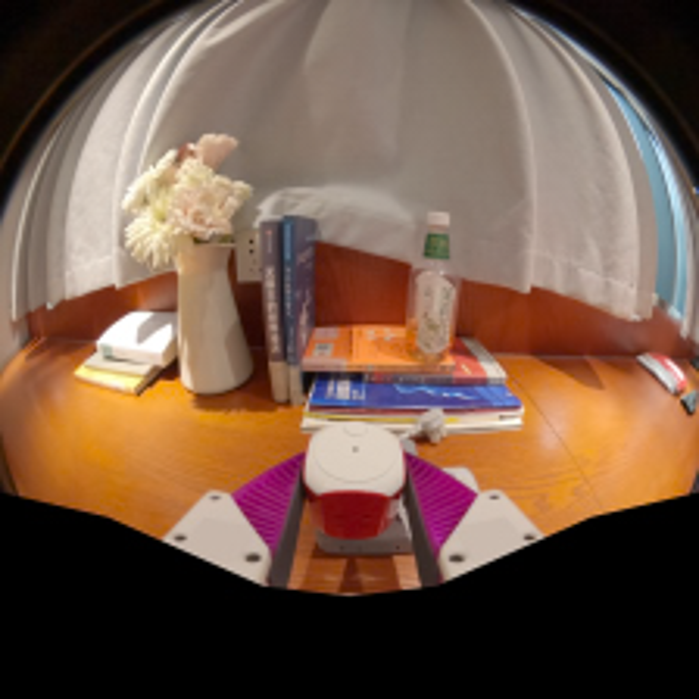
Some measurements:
How much distance separates the camera from the spot at pixel x=369, y=479? Use centimetres. Tell me briefly.
Answer:
Close to 12.0 centimeters.
How much distance separates the camera from the spot at pixel x=132, y=416? Use centimetres. Tell me briefly.
Answer:
Close to 29.8 centimeters.
How much distance separates the camera from the spot at pixel x=319, y=500? Use centimetres. Tell me briefly.
Answer:
Close to 11.9 centimeters.
How much distance separates the camera from the spot at pixel x=575, y=344? Use centimetres. Tell me briefly.
Answer:
Close to 49.3 centimeters.
